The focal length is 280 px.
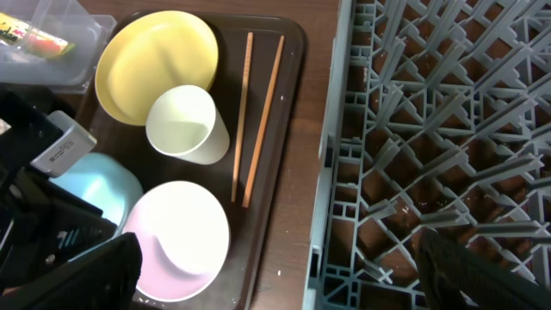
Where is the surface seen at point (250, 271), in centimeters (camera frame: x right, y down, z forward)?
(-2.4, 13.2, 31.1)

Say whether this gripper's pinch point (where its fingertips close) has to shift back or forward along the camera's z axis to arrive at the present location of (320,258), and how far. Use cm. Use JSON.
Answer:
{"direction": "forward", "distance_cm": 13.0}

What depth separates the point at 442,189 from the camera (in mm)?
294

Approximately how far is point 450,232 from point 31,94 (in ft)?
1.87

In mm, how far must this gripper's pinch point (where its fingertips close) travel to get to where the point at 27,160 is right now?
204

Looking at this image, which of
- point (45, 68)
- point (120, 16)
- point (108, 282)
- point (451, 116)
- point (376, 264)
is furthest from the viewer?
point (120, 16)

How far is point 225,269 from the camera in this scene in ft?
1.04

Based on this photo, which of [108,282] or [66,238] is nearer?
[108,282]

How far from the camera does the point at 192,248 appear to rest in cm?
32.5

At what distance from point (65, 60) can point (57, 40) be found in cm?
2.9

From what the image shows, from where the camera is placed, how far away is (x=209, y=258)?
316mm

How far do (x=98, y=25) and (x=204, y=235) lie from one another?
0.38 m

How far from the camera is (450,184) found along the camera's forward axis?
300 mm

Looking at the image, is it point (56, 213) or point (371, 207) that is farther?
point (371, 207)

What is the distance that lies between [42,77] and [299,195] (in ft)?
1.29

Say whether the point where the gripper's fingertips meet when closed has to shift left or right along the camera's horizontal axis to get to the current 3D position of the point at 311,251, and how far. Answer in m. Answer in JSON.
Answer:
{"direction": "right", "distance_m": 0.030}

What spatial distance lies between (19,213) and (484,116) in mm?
437

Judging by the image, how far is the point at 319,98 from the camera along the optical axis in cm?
36.1

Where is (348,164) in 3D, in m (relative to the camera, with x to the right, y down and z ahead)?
(0.086, 0.012, 0.319)

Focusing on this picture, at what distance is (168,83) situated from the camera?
399mm

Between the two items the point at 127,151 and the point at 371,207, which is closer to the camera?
the point at 371,207

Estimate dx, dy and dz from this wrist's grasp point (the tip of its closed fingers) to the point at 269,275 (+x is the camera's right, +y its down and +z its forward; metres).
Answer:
(-0.003, 0.100, 0.216)

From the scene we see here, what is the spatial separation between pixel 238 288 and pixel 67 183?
0.24m

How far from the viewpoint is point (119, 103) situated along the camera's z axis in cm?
40.0

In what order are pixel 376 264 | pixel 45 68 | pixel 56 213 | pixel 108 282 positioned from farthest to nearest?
1. pixel 45 68
2. pixel 376 264
3. pixel 56 213
4. pixel 108 282

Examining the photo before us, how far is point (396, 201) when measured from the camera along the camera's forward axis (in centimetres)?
30.4

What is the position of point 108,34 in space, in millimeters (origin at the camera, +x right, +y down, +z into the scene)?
(-259, -189, 437)
